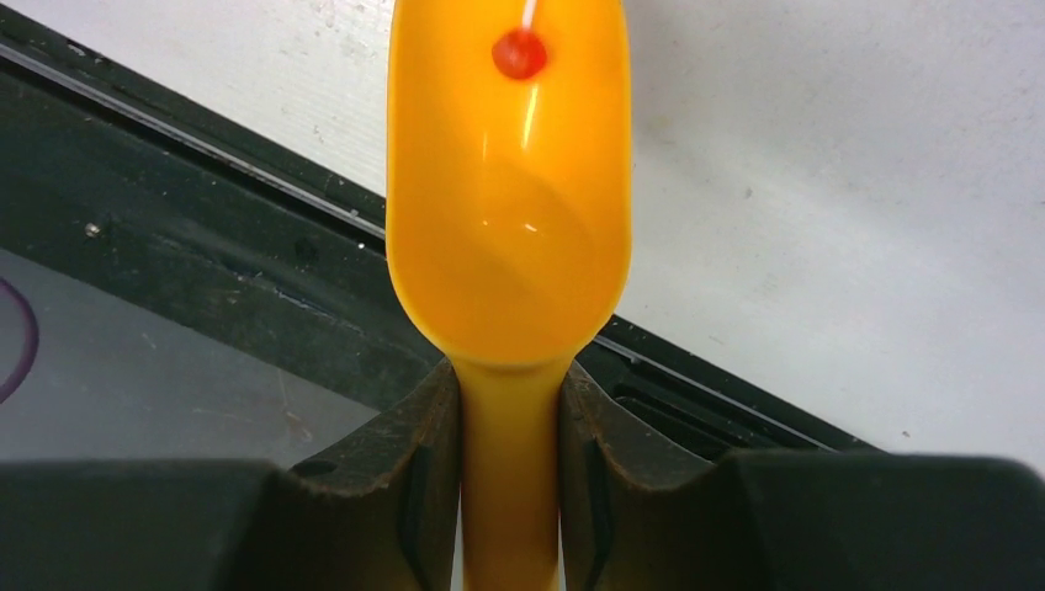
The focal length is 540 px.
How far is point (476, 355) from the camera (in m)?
0.116
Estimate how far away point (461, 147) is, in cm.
12.7
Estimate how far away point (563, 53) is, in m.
0.130
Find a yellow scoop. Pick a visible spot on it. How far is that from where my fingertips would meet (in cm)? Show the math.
Where the fingertips would meet: at (507, 360), depth ≈ 14.9 cm
Yellow scoop: at (509, 148), depth ≈ 12.9 cm
Forward = object depth − fingertip depth = 12.9 − 14.9 = -2.0 cm
Right of the fingertips ≈ 0.1 cm
Down from the fingertips ≈ -5.4 cm
Distance = √(forward² + right² + down²) = √((-2.0)² + 0.1² + (-5.4)²) = 5.8 cm
